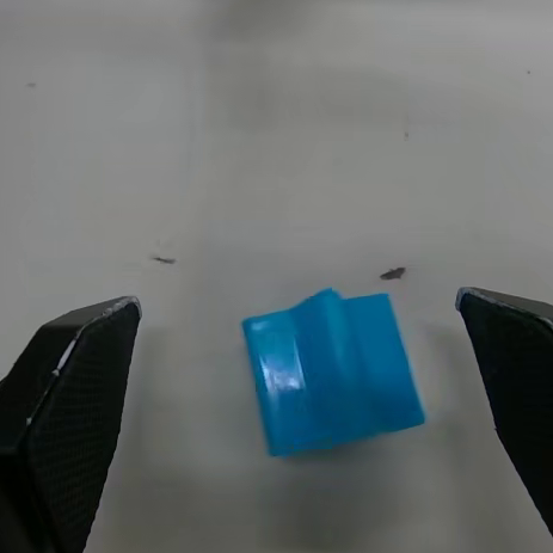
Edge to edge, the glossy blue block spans 31 millimetres.
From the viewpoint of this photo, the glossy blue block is 91 millimetres away.
